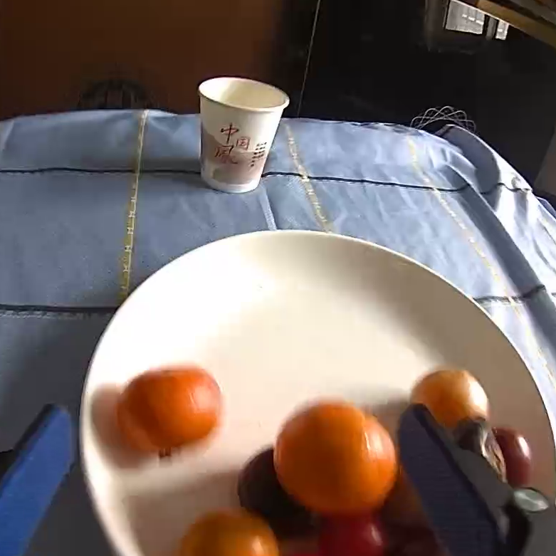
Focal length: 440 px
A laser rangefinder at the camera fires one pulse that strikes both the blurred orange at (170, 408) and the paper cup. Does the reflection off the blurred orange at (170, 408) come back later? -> no
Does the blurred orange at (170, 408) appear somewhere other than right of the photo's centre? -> yes
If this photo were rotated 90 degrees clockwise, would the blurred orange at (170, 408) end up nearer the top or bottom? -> top
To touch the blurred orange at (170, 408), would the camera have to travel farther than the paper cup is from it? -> no
